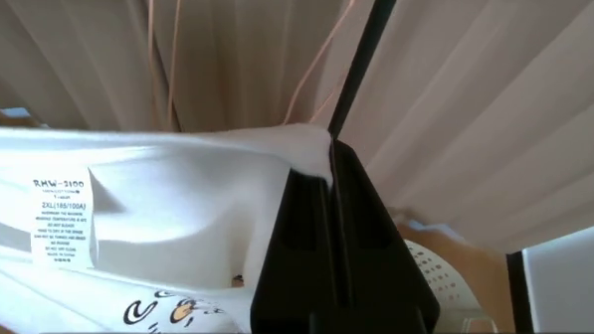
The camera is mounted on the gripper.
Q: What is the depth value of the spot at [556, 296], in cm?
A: 95.8 cm
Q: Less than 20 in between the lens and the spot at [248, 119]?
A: no
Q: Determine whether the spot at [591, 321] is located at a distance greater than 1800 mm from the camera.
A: no
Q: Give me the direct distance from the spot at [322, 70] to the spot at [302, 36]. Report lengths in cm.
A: 11.2 cm
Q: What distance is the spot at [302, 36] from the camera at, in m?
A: 0.670 m
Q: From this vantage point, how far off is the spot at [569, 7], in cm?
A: 48.7 cm
